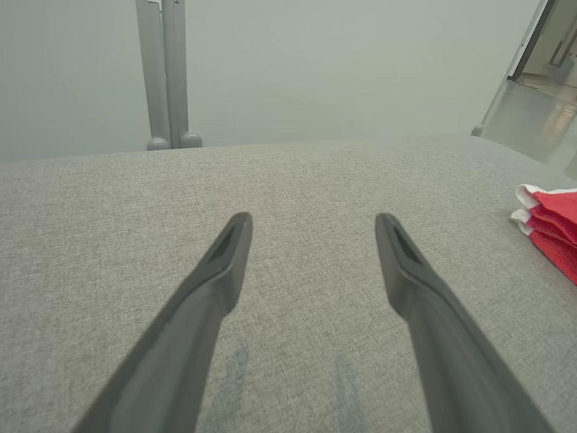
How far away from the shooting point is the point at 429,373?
6.7 cm

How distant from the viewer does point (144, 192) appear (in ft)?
0.768

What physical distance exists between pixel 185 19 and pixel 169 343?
0.586 m

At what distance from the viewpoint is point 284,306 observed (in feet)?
0.547

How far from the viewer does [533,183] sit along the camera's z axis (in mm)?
365

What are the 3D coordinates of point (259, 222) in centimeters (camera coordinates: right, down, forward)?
(-2.0, 0.4, 22.1)

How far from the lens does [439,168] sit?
355mm

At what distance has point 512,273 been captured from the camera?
218 mm

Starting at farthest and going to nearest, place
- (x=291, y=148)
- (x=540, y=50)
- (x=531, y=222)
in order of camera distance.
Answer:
1. (x=540, y=50)
2. (x=291, y=148)
3. (x=531, y=222)

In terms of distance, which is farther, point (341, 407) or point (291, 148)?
point (291, 148)

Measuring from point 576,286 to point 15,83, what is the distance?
716 millimetres

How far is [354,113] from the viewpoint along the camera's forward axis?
773mm

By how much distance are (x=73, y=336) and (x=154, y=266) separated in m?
0.050

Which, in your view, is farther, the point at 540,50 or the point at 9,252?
the point at 540,50

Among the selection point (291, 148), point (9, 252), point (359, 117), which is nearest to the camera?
point (9, 252)

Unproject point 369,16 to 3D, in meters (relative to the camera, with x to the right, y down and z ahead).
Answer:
(0.173, -0.426, 0.630)

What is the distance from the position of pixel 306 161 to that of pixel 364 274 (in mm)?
162

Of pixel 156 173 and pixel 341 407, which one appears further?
pixel 156 173

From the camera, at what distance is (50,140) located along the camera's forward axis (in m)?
0.519

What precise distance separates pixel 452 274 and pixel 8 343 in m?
0.244

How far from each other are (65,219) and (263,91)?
1.707 feet

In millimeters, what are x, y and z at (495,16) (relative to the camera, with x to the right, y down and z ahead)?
(557, -536, 771)

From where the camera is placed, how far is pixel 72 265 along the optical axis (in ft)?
0.556
